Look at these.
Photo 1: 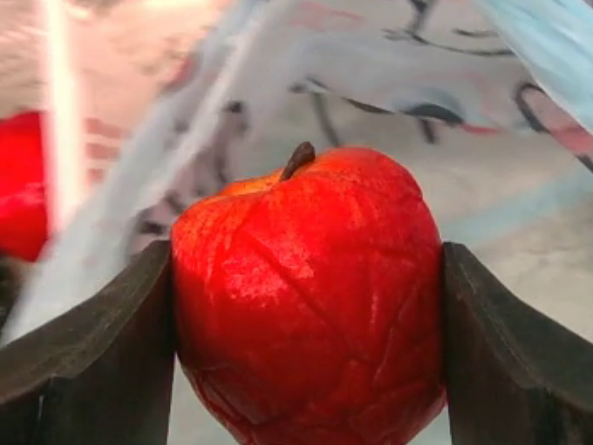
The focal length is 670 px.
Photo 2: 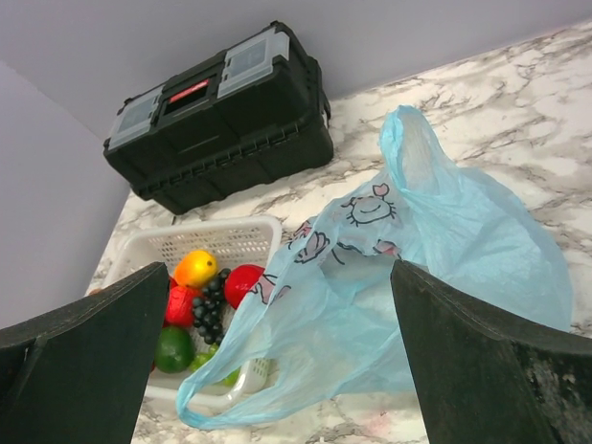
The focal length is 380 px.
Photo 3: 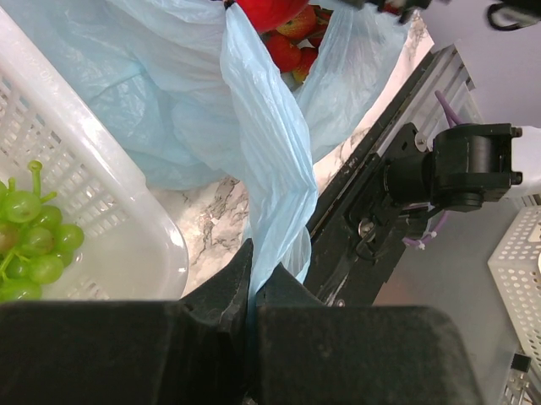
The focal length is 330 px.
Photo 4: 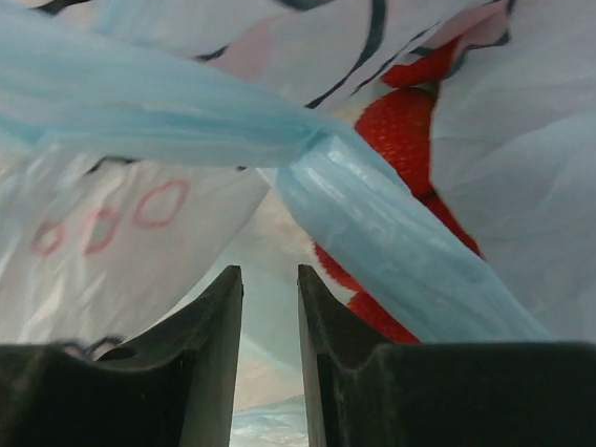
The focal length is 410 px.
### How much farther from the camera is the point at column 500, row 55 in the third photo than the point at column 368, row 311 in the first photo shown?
16 in.

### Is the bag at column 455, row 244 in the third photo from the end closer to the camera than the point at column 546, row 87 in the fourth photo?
No.

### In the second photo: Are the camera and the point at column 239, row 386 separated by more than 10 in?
Yes.

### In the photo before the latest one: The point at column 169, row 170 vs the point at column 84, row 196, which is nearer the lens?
The point at column 84, row 196.

